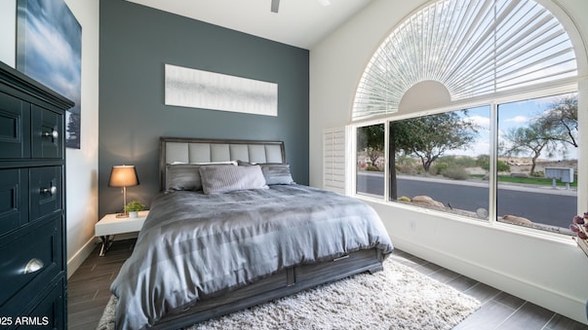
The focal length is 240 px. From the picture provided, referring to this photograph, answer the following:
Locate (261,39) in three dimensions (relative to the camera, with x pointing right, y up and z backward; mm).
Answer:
(-566, 2245, -4258)

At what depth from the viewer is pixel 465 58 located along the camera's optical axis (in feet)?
7.98

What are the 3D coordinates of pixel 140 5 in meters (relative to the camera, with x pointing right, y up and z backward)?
(-2.15, 2.26, -3.41)

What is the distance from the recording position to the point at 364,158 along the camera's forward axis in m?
3.82

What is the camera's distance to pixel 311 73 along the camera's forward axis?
15.5 ft

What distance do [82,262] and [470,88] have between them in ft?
14.8

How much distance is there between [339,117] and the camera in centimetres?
402

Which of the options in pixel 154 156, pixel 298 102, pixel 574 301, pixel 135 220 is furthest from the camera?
pixel 298 102

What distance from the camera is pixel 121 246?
3.14 metres

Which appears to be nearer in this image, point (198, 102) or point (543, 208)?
point (543, 208)

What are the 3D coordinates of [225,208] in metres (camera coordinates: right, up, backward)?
(-0.57, -0.37, -2.04)

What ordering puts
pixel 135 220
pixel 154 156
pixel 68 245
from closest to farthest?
1. pixel 68 245
2. pixel 135 220
3. pixel 154 156

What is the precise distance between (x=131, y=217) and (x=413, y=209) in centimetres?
347

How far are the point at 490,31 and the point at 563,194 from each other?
159 centimetres

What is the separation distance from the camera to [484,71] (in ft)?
7.51

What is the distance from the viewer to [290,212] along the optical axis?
2.01m

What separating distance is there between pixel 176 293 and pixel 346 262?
142cm

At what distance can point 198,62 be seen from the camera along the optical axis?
12.4 ft

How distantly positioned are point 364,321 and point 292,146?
333 cm

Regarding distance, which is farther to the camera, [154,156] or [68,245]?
[154,156]

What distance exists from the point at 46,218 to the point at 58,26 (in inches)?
81.3

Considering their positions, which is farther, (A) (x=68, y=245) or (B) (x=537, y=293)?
(A) (x=68, y=245)

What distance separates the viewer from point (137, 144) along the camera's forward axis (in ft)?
11.3
